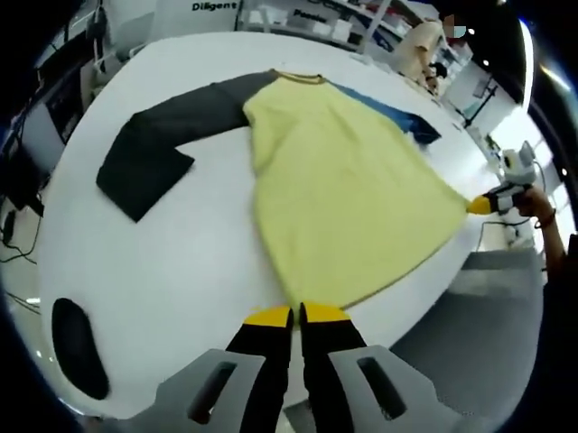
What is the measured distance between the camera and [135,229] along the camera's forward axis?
0.432 ft

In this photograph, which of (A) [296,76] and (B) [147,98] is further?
(A) [296,76]

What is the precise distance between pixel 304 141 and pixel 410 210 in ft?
0.564

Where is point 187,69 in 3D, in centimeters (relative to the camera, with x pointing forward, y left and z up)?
(28.3, 23.4, 32.5)

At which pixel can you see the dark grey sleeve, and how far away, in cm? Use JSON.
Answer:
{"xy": [158, 135], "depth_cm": 17.9}

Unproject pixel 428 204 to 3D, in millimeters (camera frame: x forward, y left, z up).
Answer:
(253, -220, 19)

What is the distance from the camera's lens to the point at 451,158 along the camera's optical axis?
0.436 meters

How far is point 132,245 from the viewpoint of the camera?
0.410ft

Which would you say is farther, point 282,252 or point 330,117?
point 330,117

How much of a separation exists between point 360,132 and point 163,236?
0.315 meters

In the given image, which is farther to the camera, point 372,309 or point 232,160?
point 232,160

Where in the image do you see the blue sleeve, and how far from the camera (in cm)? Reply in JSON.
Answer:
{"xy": [396, 116], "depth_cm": 39.7}

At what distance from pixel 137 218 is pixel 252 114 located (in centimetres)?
19.1

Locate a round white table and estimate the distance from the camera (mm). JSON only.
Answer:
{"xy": [172, 262], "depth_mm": 132}

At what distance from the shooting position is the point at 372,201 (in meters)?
0.213

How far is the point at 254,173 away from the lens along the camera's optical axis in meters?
0.194

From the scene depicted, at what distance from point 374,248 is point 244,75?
38.2cm

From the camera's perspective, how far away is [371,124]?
31.9cm

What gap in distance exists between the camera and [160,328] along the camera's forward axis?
0.104 meters

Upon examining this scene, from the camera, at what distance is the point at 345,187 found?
0.215m
